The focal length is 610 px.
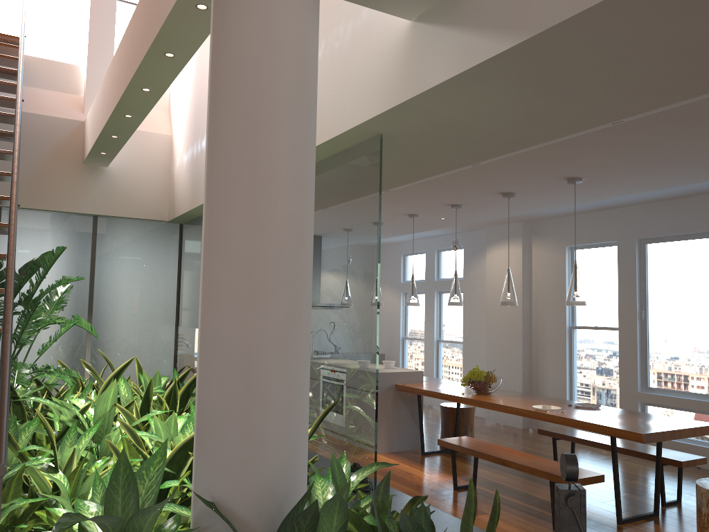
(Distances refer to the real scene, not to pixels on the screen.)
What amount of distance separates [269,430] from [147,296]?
14.5 ft

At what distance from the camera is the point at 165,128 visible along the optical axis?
5852mm

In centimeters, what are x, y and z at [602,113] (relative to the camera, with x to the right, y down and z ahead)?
(101, -62, 249)

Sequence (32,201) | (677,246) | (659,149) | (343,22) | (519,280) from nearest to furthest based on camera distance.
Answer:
(343,22)
(659,149)
(32,201)
(677,246)
(519,280)

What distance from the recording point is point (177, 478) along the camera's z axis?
8.26ft

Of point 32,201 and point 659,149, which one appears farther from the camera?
point 32,201

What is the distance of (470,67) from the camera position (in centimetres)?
206

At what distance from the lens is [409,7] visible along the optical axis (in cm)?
228

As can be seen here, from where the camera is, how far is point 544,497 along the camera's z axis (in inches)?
194

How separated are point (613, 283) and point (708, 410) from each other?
5.65 feet

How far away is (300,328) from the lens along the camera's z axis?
5.69 ft

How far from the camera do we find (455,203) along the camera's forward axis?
5944 millimetres

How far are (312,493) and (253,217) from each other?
1023 mm

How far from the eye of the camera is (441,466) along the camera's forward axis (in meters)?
5.87

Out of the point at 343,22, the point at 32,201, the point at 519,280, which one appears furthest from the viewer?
the point at 519,280

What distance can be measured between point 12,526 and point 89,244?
3408 mm

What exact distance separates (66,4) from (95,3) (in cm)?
145

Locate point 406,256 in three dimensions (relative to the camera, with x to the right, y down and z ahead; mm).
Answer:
(919, -164, 10796)

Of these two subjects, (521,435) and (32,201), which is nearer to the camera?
(32,201)

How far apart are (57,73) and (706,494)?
605cm

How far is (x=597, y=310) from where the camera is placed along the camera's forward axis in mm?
7336

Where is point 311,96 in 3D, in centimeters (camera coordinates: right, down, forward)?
(-13, -50, 181)

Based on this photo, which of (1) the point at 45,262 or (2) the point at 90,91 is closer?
(1) the point at 45,262
